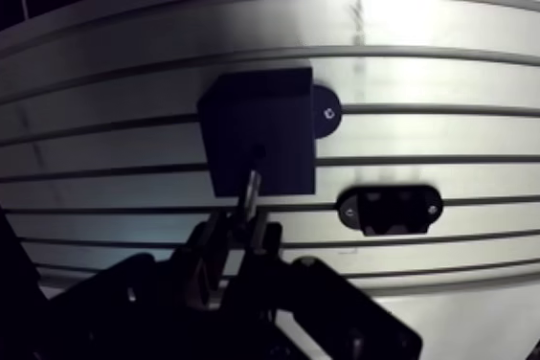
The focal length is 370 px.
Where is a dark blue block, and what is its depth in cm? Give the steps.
Pixel: (255, 105)
Edges: (203, 135), (313, 130)
Span in pixels = sqrt((313 - 203)**2 + (135 - 130)**2) = 110 px
True span ~ 7.3 cm
Distance from the camera = focal length * true span / span in pixels = 370 * 7.3 / 110 = 24.6 cm
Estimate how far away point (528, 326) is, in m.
0.461
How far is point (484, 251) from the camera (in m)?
0.388
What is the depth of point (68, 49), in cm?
26.5
